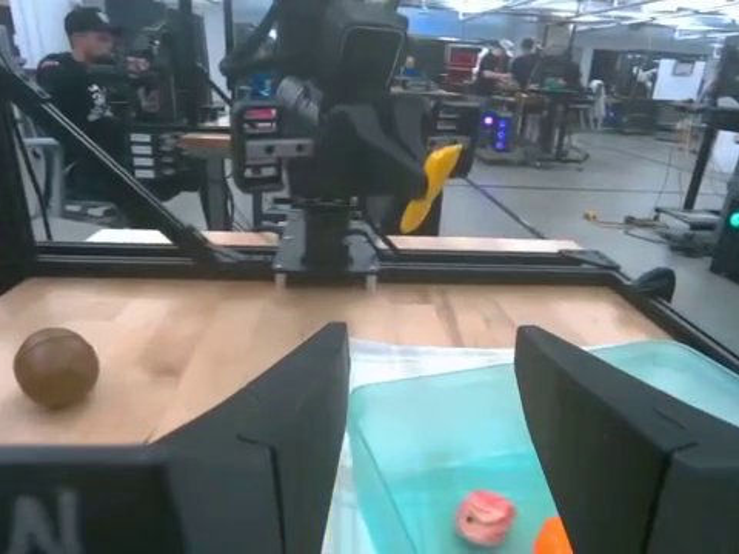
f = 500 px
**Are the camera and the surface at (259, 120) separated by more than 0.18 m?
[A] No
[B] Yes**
B

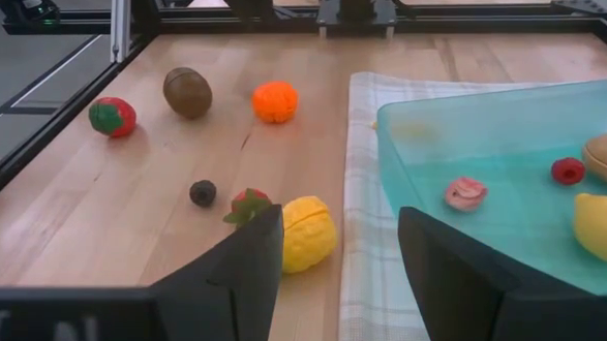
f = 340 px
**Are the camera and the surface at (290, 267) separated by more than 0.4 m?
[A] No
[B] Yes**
A

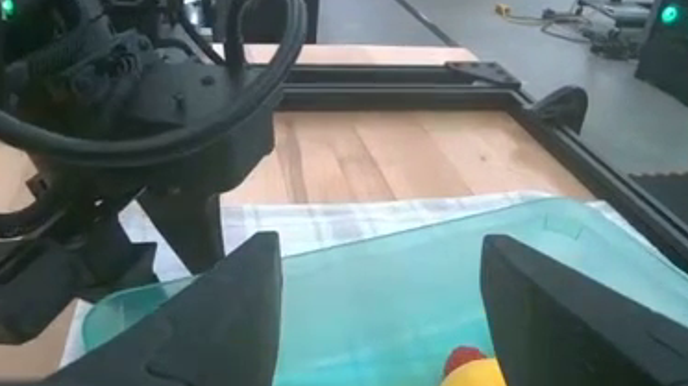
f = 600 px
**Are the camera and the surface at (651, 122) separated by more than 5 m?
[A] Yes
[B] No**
B

